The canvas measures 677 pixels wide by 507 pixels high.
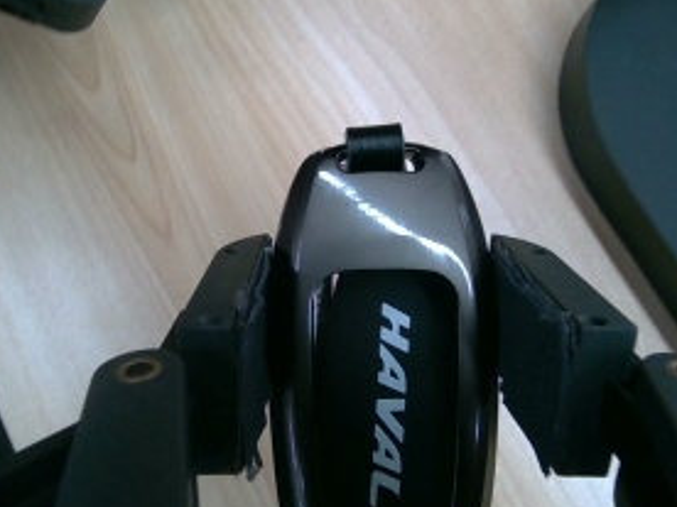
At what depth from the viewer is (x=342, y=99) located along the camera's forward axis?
237 mm

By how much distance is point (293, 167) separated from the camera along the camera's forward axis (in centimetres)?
23.4

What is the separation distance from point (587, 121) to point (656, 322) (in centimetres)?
8.7

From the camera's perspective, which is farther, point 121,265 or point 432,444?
point 121,265

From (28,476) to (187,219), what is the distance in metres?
0.180

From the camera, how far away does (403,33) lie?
0.239 meters

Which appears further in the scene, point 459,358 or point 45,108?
point 45,108

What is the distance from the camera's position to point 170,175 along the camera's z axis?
236 millimetres

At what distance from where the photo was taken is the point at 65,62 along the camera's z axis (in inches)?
9.68

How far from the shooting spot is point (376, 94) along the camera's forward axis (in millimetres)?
236

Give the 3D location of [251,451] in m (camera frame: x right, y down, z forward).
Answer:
(-0.013, 0.030, 0.081)

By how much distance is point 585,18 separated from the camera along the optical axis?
0.222 meters

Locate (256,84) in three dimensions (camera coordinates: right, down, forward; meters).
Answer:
(-0.037, -0.076, 0.239)

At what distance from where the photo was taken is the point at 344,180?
0.095 meters

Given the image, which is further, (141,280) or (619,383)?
(141,280)

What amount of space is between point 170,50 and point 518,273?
8.40 inches

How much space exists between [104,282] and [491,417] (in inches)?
7.53
